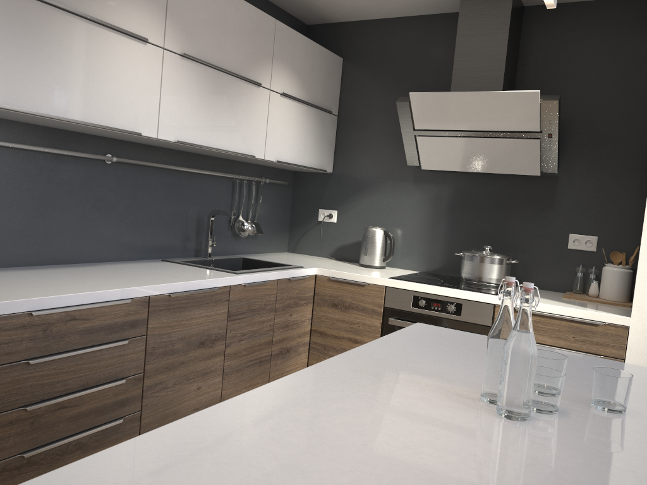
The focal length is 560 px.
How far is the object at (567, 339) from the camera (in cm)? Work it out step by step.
Opposite edges: (498, 296), (624, 355)
Real size: about 28.8 cm
Size in pixels = sqrt((624 - 498)^2 + (355 - 296)^2) = 139 px
Depth = focal length * real size / size in pixels = 560 * 28.8 / 139 = 116.0 cm
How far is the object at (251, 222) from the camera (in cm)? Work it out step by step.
Opposite edges: (246, 180), (241, 237)
Real size: about 37.0 cm
Size in pixels = sqrt((246 - 241)^2 + (237 - 180)^2) = 57 px
Depth = focal length * real size / size in pixels = 560 * 37.0 / 57 = 363.5 cm
